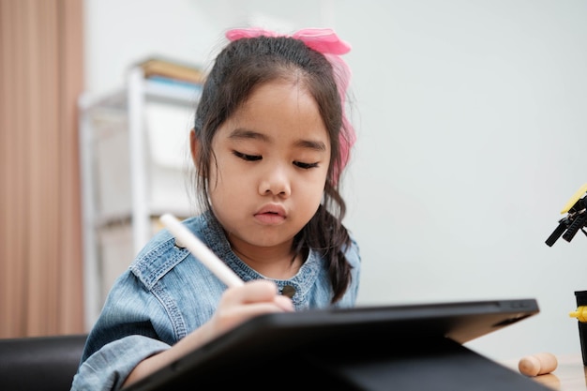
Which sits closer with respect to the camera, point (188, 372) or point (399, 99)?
point (188, 372)

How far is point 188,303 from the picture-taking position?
64cm

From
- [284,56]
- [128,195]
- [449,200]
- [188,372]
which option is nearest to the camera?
[188,372]

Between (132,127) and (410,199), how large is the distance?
815 millimetres

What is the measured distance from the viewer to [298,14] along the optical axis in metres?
2.08

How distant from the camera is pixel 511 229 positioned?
981 millimetres

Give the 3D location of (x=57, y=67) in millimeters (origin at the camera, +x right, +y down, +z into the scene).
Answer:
(-735, -397, 1884)

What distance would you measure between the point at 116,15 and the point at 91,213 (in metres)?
0.72

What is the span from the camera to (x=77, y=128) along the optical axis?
191 centimetres

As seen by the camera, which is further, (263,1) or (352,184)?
(263,1)

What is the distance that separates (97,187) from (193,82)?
451 millimetres

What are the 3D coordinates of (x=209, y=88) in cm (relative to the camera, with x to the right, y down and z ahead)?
(-11, -13, 76)

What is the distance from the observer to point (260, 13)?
7.37 feet

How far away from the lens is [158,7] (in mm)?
2221

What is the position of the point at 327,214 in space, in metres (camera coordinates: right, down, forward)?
(0.05, 0.03, 0.85)

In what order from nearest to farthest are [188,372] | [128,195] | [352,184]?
[188,372], [352,184], [128,195]

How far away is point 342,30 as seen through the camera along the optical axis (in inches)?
62.7

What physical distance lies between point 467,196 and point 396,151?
0.28m

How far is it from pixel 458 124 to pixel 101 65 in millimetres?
1368

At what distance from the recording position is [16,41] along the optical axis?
179 cm

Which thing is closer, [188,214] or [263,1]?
[188,214]

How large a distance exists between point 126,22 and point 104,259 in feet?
2.79

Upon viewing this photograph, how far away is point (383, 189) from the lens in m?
1.42
